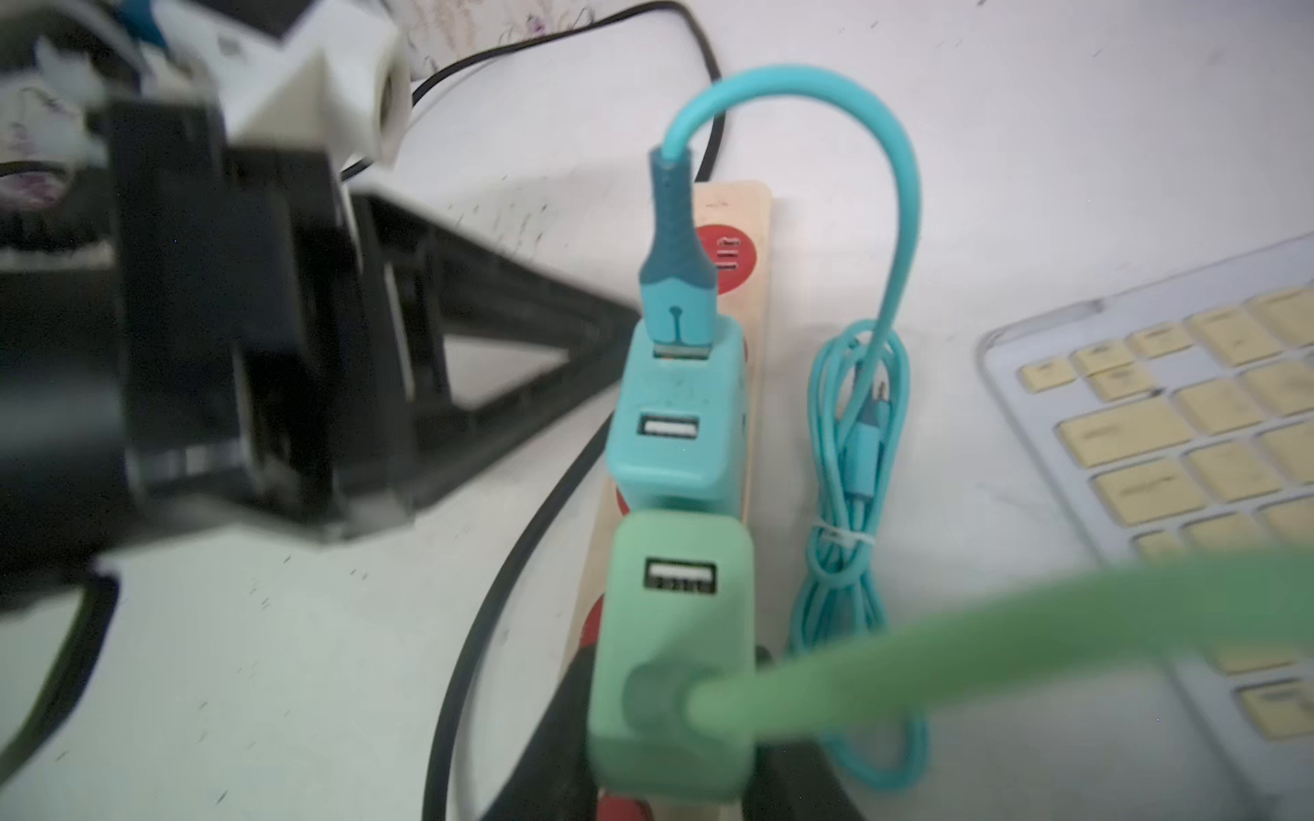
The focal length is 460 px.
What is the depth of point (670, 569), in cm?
7.8
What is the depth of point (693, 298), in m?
0.09
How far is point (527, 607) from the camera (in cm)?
17.7
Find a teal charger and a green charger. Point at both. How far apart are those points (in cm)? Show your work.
Teal charger: at (677, 440), depth ≈ 8.6 cm
Green charger: at (654, 603), depth ≈ 7.6 cm
Gap across the image ≈ 2.5 cm
Depth gap = 8.6 - 7.6 = 1.0 cm
Distance = sqrt(gap across the image^2 + depth gap^2) = sqrt(2.5^2 + 1.0^2) = 2.7 cm
